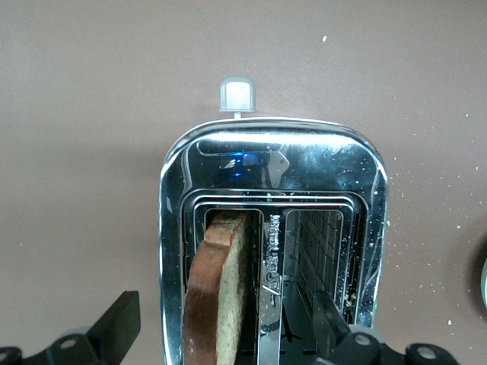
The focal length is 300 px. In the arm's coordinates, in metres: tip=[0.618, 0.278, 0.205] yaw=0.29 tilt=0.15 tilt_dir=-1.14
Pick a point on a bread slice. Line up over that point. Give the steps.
Bread slice: pixel (218, 280)
Spot straight below the gripper: (227, 297)
Offset right in the picture ≈ -0.004 m
Offset up in the picture ≈ 0.015 m
Picture right, in the arm's axes = (cos(yaw), sin(yaw)) = (cos(0.29), sin(0.29)) = (0.958, 0.286)
Picture up, in the arm's axes = (-sin(yaw), cos(yaw)) = (-0.286, 0.958)
Move = offset right · picture right + offset up · picture up = -0.004 · (0.958, 0.286) + 0.015 · (-0.286, 0.958) = (-0.008, 0.013) m
Goal = tip + move = (0.618, 0.278) + (-0.008, 0.013) = (0.610, 0.291) m
Length of the move = √((-0.008)² + 0.013²) = 0.015 m
Already lined up (within 0.02 m)? 0.015 < 0.02, so yes
